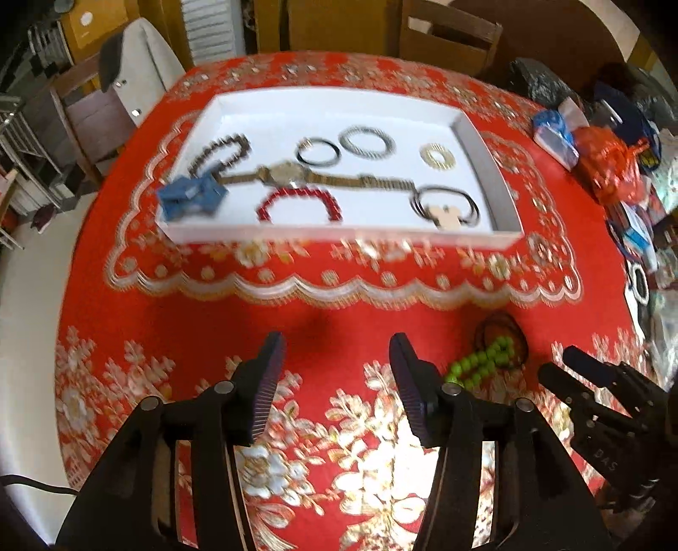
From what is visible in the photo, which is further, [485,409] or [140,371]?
[140,371]

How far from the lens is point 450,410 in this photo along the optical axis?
70 mm

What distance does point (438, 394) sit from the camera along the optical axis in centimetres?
7.6

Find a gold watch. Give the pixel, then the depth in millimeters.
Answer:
(288, 175), 233 millimeters

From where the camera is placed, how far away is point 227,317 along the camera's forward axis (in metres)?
0.19

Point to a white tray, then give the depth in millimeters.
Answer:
[338,234], 208 millimeters

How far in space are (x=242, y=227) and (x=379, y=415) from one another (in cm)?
17.4

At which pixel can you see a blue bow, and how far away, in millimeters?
(190, 196), 173 millimeters

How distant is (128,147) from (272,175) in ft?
0.89

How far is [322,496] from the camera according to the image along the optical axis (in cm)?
14.4

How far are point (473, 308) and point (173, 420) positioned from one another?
0.749ft

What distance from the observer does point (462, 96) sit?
36.6 centimetres

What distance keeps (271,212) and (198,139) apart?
0.437 ft

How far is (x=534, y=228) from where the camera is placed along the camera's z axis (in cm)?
25.4

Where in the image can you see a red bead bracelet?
[298, 202]

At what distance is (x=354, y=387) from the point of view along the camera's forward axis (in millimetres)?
178

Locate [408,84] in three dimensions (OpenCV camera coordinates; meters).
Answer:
(0.128, -0.338, 0.354)

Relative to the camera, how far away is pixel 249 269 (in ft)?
0.68

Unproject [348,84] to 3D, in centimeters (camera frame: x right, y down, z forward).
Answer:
(1.9, -30.4, 33.1)

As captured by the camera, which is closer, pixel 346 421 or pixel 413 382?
pixel 413 382

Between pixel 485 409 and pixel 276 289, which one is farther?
pixel 276 289
